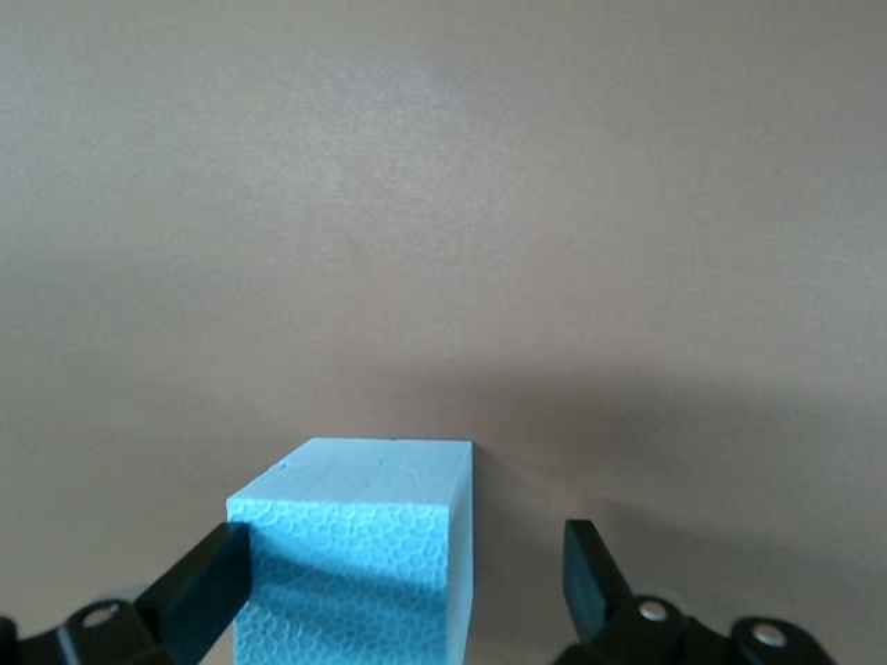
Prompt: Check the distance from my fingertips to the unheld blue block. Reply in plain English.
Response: Straight-line range from the fingertips to the unheld blue block: 0.032 meters.

